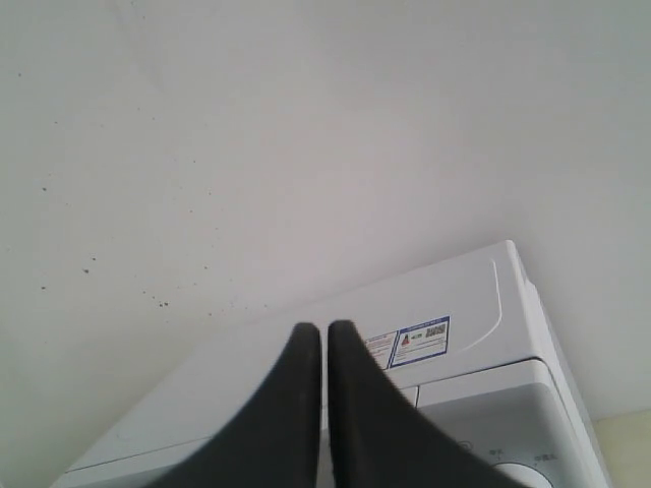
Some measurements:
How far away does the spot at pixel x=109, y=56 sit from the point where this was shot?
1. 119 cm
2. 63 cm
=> 2.
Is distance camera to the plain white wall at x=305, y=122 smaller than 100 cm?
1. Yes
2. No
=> 1.
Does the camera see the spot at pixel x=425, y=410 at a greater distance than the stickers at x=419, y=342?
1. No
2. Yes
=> 1.
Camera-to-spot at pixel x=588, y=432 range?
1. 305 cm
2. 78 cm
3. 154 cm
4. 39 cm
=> 4.
